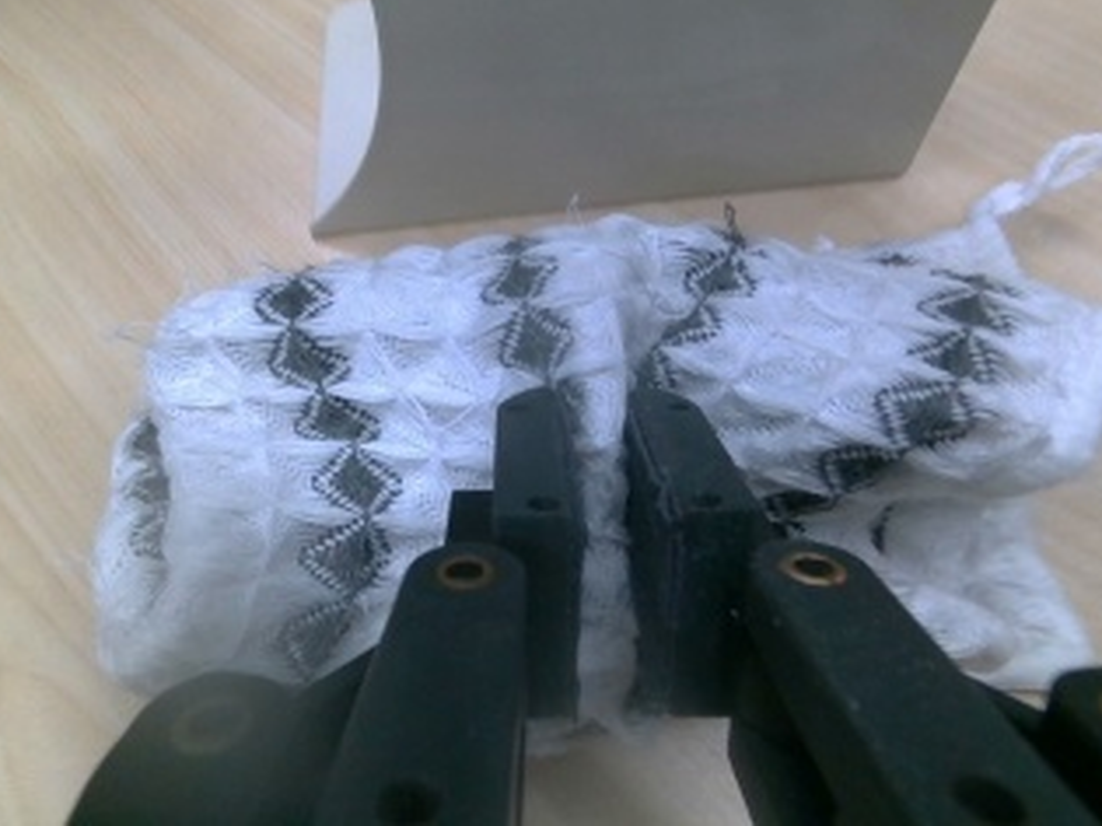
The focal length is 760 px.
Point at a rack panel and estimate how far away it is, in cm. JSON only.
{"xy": [659, 92], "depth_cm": 14.9}
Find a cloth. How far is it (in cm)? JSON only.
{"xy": [348, 421], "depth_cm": 10.2}
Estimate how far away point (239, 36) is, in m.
0.213
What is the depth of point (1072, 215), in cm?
16.6
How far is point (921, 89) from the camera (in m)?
0.154
